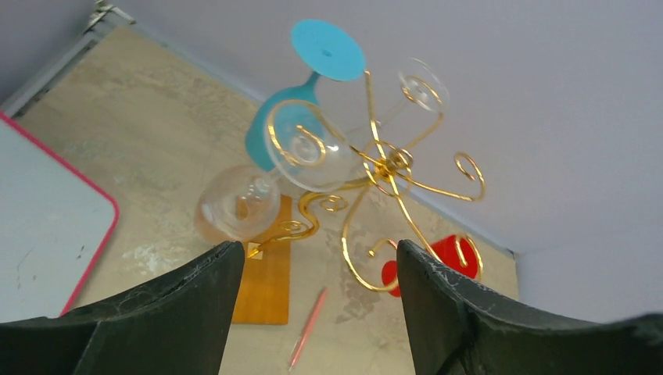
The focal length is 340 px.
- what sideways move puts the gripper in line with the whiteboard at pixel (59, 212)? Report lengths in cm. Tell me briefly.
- 28.3 cm left to line up with the whiteboard.
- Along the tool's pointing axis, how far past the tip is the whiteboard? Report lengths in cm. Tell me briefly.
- Estimated 13.6 cm.
